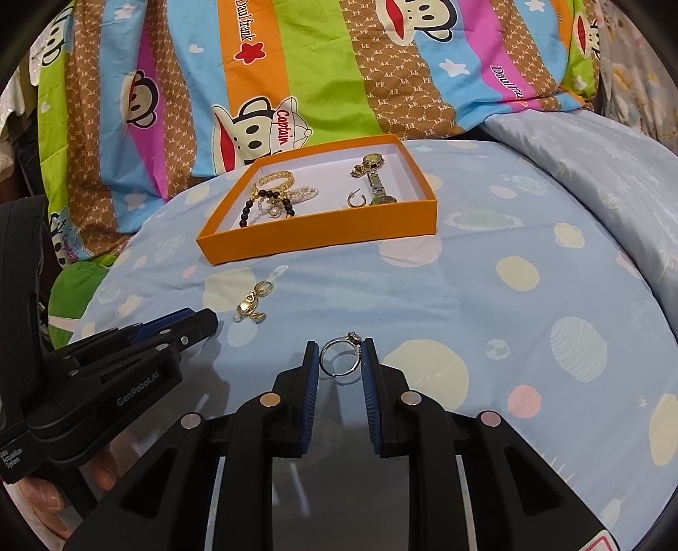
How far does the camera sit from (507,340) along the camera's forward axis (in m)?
0.127

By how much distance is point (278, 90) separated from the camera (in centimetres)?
41.8

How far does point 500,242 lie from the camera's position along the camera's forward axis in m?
0.181

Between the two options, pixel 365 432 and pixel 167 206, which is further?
pixel 167 206

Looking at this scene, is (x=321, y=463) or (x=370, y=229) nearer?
(x=321, y=463)

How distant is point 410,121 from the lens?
0.388 metres

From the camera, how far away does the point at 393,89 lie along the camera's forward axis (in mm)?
402

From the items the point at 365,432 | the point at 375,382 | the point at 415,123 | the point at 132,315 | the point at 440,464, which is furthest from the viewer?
the point at 415,123

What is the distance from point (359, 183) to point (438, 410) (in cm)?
26.8

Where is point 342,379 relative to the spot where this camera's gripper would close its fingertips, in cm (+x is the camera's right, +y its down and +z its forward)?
(0.0, 1.5, 0.7)

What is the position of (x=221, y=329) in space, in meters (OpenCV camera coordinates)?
(-0.088, 0.033, 0.178)

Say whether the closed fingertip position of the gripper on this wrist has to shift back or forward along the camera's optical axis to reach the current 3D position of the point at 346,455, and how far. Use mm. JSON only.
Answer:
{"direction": "back", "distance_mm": 22}

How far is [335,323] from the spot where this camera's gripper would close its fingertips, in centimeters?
3.7

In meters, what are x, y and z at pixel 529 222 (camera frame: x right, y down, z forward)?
(0.174, -0.058, 0.191)

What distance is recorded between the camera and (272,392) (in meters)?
0.083

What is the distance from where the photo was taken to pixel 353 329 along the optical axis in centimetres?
15.7

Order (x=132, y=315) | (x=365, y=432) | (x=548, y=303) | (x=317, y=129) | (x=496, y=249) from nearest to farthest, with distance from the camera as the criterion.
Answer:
1. (x=365, y=432)
2. (x=548, y=303)
3. (x=496, y=249)
4. (x=132, y=315)
5. (x=317, y=129)

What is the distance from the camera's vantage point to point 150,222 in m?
0.376

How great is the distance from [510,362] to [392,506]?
0.316 ft

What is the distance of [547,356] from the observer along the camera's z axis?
0.112m

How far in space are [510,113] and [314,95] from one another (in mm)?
385

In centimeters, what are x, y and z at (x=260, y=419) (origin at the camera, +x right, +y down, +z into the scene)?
(-2.4, 4.0, 6.8)

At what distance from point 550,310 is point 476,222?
0.103 metres

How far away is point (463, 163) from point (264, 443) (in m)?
0.354

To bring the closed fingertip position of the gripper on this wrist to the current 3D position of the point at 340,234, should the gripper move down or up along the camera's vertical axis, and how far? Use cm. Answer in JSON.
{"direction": "up", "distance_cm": 7.7}

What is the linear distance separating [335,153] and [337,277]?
0.240m
